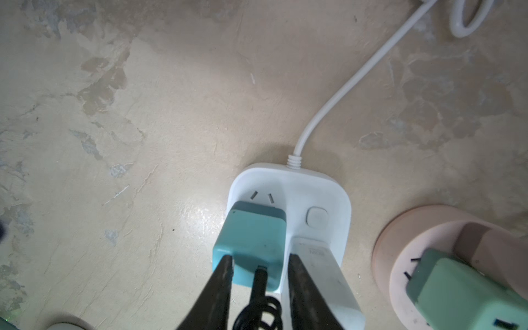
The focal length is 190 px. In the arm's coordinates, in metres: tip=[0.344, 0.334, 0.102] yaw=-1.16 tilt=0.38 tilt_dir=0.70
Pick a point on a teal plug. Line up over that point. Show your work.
Teal plug: pixel (252, 237)
Going straight down, the gripper lands at: (259, 262)
Offset right in the image ≈ -0.007 m
Offset up in the image ≈ 0.007 m
Image right, in the arm's axes = (cos(yaw), sin(yaw)) = (cos(-1.16), sin(-1.16)) = (0.399, -0.917)
Image up, in the arm's axes = (-sin(yaw), cos(yaw)) = (0.917, 0.399)
Move = offset right * image right + offset up * image up = -0.007 * (0.399, -0.917) + 0.007 * (0.917, 0.399) = (0.004, 0.009) m
Goal = tip + move = (0.344, 0.334) + (0.004, 0.009) = (0.348, 0.343) m
Distance to move = sqrt(0.004^2 + 0.009^2) = 0.010 m
Lined up already (within 0.02 m)? 0.010 < 0.02, so yes
